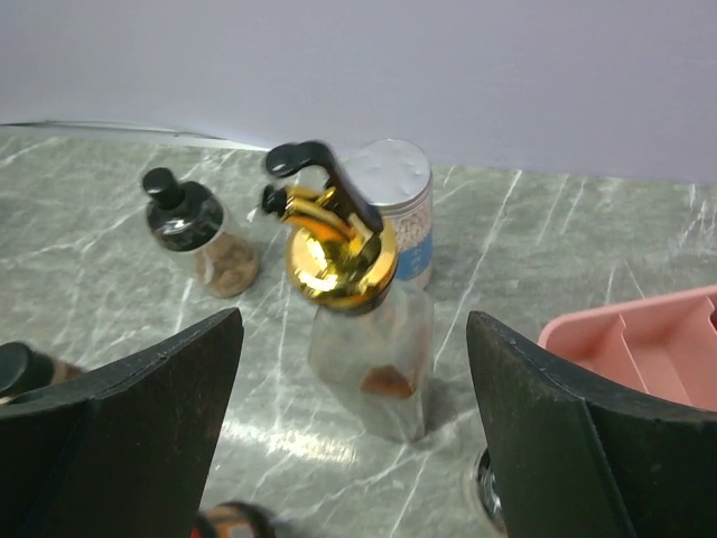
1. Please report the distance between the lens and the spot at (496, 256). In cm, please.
41.5cm
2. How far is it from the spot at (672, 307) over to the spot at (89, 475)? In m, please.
0.333m
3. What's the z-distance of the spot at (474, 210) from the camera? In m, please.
0.442m
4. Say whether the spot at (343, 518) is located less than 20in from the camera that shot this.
Yes
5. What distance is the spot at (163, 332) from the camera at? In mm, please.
425mm
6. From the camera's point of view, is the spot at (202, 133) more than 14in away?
Yes
